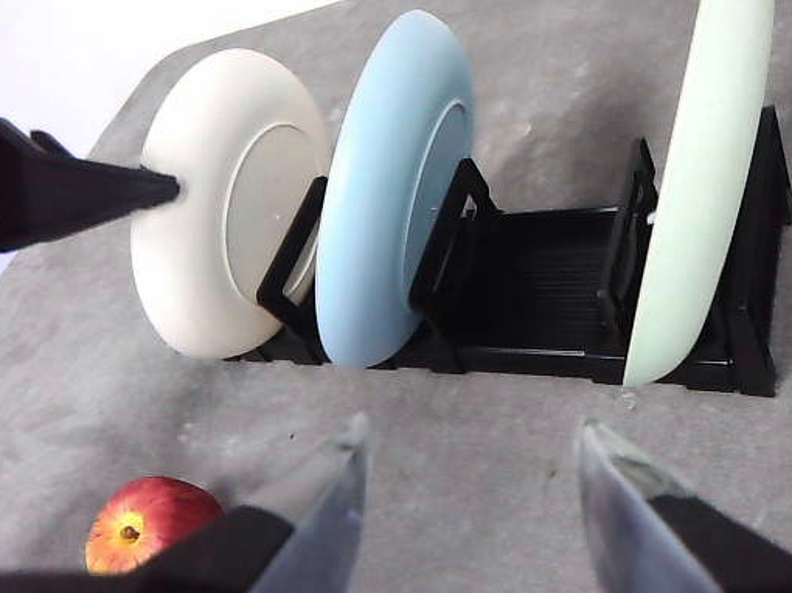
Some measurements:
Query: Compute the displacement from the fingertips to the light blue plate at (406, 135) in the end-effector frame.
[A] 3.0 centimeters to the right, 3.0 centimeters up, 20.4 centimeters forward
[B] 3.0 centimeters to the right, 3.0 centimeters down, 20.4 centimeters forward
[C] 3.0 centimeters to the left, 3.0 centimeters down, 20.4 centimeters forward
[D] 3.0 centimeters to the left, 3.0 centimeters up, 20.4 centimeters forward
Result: [D] 3.0 centimeters to the left, 3.0 centimeters up, 20.4 centimeters forward
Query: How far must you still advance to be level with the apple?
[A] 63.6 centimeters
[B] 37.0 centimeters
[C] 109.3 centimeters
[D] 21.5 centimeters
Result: [D] 21.5 centimeters
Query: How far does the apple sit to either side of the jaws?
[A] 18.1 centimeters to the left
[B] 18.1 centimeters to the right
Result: [A] 18.1 centimeters to the left
